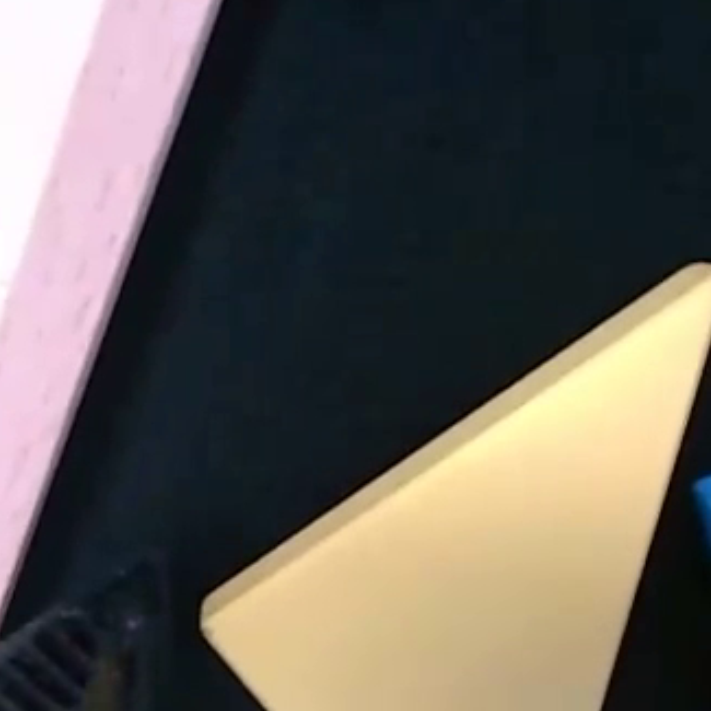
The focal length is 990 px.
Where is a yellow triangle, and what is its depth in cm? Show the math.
Location: (484, 609)
Edge pixels: (296, 535), (621, 632)
Size in the image = √((621 - 296)² + (632 - 535)²) = 339 px
True size ≈ 4.1 cm
Depth = focal length · true size / size in the image = 990 · 4.1 / 339 = 12.0 cm
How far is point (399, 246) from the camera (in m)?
0.110
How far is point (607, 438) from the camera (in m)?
0.113
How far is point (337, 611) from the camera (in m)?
0.120
